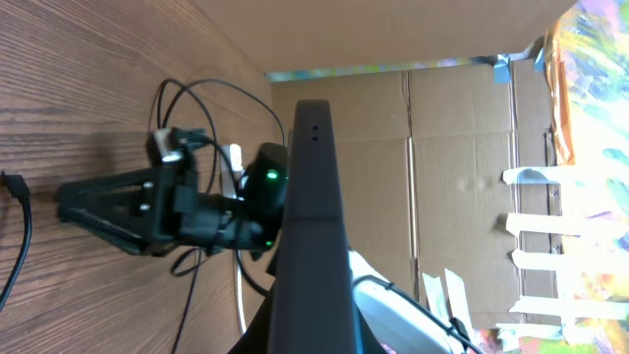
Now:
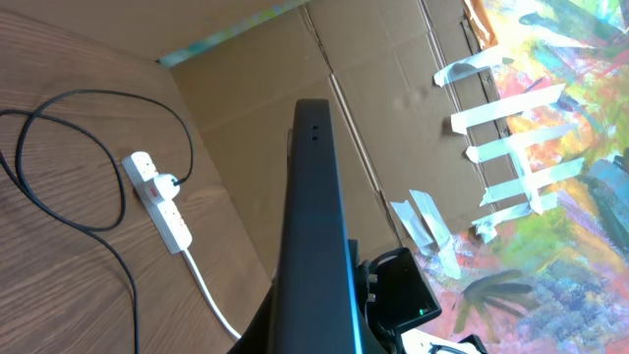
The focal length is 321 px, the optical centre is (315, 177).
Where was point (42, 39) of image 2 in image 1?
[207, 33]
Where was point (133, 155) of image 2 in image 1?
[231, 145]
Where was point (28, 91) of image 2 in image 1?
[187, 69]
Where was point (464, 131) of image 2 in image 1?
[516, 233]
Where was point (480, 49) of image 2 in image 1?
[555, 164]
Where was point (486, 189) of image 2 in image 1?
[521, 297]
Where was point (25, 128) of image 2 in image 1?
[177, 96]
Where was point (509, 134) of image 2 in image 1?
[561, 252]
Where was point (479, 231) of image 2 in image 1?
[501, 336]
